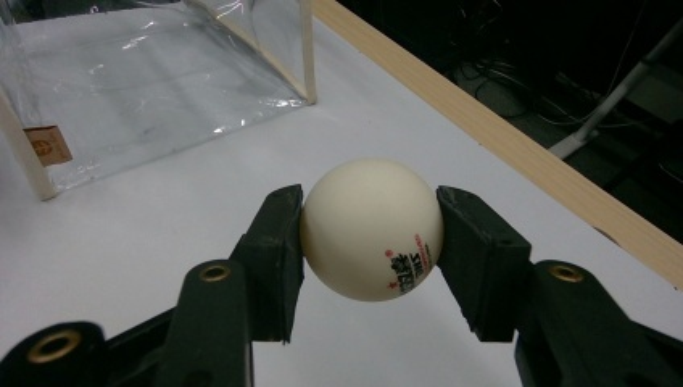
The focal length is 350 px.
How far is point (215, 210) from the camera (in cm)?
27.0
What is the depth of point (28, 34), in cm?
37.5
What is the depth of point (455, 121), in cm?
42.0
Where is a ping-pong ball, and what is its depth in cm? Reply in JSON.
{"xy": [371, 213], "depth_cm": 8.2}
